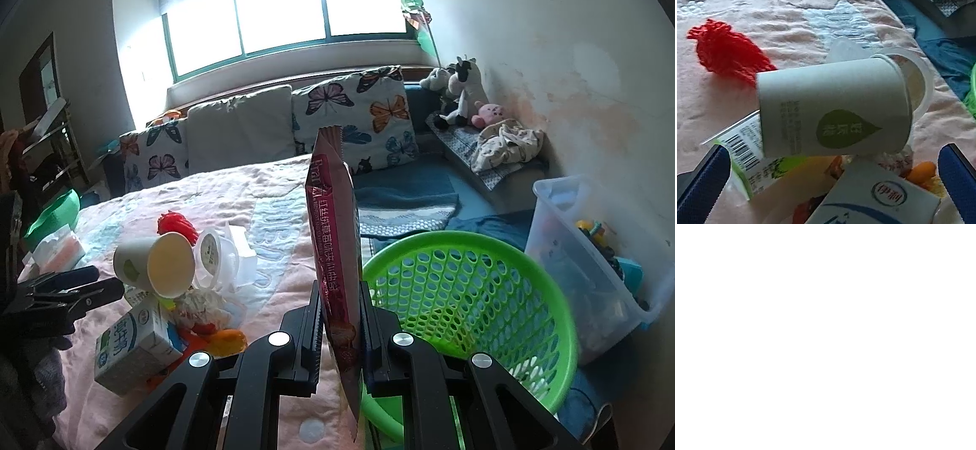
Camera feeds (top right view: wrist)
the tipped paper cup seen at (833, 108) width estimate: 0.055 metres
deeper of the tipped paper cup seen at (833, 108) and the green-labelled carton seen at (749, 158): the green-labelled carton
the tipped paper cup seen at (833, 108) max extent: 0.085 metres
